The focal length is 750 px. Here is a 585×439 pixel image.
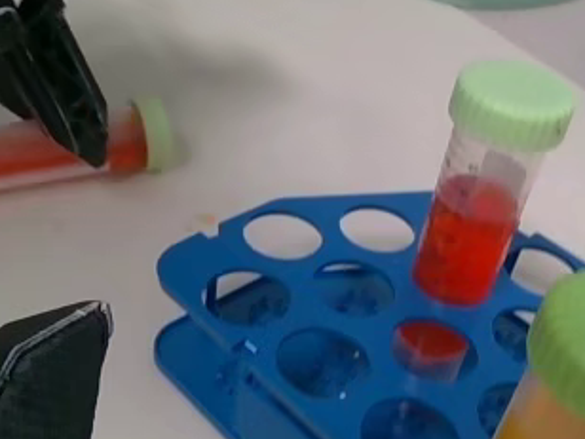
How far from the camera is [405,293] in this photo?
0.251m

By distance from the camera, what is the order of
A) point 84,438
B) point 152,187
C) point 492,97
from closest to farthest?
point 84,438 < point 492,97 < point 152,187

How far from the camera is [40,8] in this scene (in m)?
0.292

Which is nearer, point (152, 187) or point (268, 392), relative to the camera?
point (268, 392)

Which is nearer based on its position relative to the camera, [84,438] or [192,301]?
[84,438]

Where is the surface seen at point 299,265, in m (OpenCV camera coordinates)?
(0.002, 0.016, 0.256)

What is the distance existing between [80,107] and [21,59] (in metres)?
0.031

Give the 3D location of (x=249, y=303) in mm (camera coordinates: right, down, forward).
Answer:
(-14, 28, 250)

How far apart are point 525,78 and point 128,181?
0.193 meters

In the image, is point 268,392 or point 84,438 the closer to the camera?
point 84,438

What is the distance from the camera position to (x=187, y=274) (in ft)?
0.801

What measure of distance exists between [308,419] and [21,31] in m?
0.186

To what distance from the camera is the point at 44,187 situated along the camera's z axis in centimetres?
33.7

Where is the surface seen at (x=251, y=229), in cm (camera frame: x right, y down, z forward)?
(-1.8, 0.4, 33.2)

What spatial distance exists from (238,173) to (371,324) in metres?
0.148

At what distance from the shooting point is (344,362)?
23.1 centimetres

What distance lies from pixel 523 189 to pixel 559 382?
0.097m

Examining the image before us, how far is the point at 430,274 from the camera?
249mm

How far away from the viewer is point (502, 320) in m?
0.251

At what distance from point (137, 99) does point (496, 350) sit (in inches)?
8.56

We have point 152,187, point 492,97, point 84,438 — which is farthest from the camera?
point 152,187

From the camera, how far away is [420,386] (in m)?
0.217

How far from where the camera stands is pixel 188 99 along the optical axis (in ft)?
1.356
